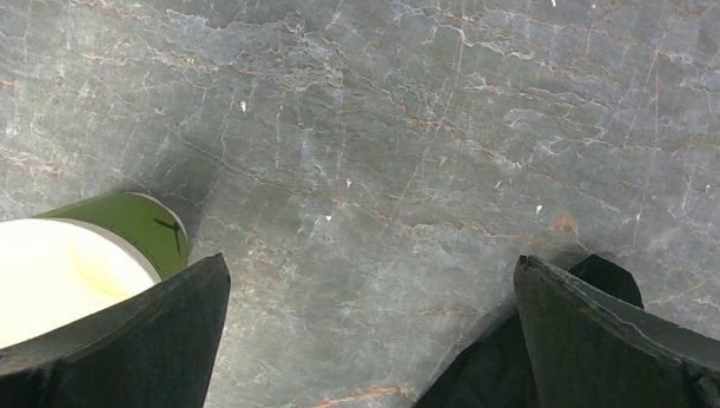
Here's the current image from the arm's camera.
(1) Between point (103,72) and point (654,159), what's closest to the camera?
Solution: Point (103,72).
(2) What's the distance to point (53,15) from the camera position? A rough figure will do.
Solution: 26 cm.
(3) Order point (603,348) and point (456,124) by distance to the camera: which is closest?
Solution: Point (603,348).
